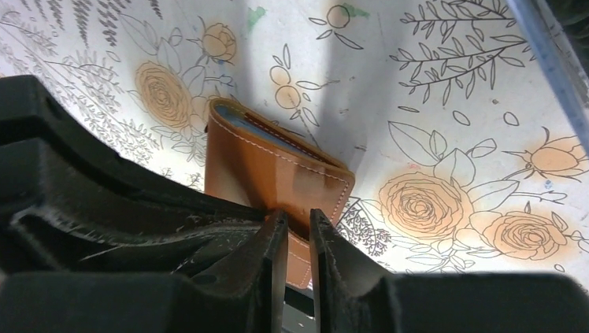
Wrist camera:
Query: please estimate depth for the surface at <11, 215>
I need it in mm. Digits only.
Result: 74
Query: What's the distance from my viewpoint to the surface at <512, 131>? I need it in mm. Digits only.
Result: 116
Query: Please tell me the depth of the surface at <240, 131> as seen from the camera. I need it in mm. Digits only.
Result: 154
Query: From this vantage point, how far off is the surface at <513, 263>? I need it in mm. Digits only.
Result: 146
Query: Looking at this photo, what's the depth of the surface at <343, 63>? I need it in mm. Digits only.
Result: 131
Query: Let me check the distance from the surface at <11, 215> to the surface at <240, 131>. I need it in mm. Digits only.
Result: 92
